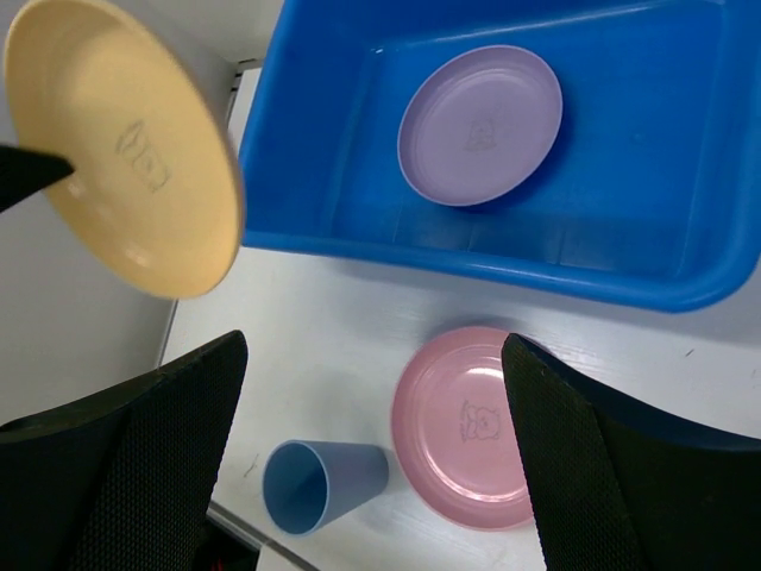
> Along the direction of approach, how far does the pink plate near column 453, row 433 lie ahead of the tips (centimeters)?
11.7 cm
> Robot, how far forward along the gripper's axis is the yellow plate near column 101, row 95 from your fingertips (centimeters)?
21.2 cm
> What direction, left or right, puts the gripper in line with the yellow plate near column 101, row 95?
Left
> side-to-side offset of the pink plate near column 453, row 433 from fingertips
Report lengths in centimeters.
Right by 7.2 cm
